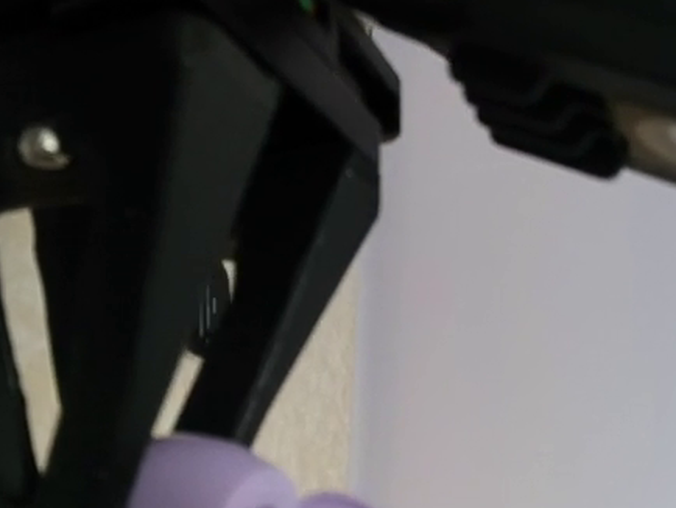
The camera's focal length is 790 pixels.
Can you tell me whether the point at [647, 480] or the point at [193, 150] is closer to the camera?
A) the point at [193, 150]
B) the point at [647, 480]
A) the point at [193, 150]
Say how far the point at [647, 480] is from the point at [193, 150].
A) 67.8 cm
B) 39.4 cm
A) 67.8 cm
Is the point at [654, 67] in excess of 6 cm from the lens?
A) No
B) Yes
B) Yes
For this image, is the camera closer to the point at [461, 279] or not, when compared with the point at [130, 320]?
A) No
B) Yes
A) No
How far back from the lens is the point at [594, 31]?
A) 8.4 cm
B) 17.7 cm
A) 8.4 cm
